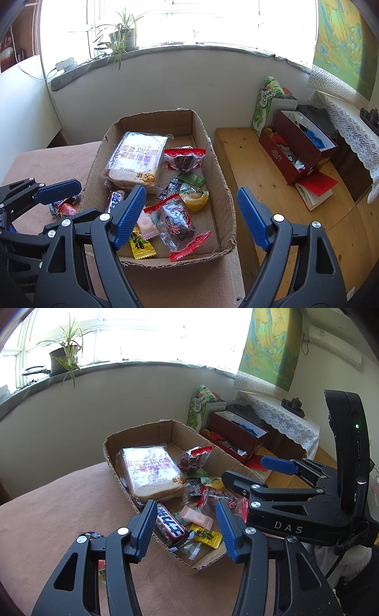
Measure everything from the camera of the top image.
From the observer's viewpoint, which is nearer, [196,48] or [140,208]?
[140,208]

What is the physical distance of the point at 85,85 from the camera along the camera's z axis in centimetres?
53.0

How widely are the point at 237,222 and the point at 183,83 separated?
61.8 cm

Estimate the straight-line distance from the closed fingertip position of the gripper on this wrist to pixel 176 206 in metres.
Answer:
0.054

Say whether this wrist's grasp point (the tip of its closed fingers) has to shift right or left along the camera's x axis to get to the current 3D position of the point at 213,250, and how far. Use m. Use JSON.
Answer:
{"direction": "right", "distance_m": 0.028}

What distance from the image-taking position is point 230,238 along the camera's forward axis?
11.8 cm

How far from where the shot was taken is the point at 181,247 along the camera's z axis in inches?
5.19

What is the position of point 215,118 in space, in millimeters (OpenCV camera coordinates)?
(134, -164, 751)

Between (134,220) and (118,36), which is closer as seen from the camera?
(134,220)

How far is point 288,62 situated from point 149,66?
0.700 meters

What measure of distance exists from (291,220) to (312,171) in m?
0.236

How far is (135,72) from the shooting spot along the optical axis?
0.546 m

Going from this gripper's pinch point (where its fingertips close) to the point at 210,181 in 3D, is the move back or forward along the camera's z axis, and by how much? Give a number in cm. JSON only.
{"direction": "forward", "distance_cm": 7.3}

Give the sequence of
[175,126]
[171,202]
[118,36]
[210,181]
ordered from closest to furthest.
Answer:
[171,202] → [210,181] → [175,126] → [118,36]

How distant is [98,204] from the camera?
0.539 ft

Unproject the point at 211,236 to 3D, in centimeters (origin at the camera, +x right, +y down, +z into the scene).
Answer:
(2.7, 11.1, 16.1)

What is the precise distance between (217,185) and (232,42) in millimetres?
1432

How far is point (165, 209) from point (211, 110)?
0.632 m

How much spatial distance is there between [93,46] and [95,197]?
1474 mm

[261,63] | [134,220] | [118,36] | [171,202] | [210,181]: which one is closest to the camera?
[134,220]

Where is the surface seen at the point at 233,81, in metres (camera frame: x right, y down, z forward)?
(0.206, -0.323, 0.624)

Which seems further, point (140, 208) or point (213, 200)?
point (213, 200)

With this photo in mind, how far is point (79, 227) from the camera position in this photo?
60 mm

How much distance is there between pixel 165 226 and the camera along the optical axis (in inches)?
5.99

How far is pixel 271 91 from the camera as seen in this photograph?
56.6 cm

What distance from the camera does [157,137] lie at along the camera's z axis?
0.852ft

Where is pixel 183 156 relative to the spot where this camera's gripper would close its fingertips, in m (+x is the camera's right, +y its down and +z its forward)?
(-0.009, -0.027, 0.070)
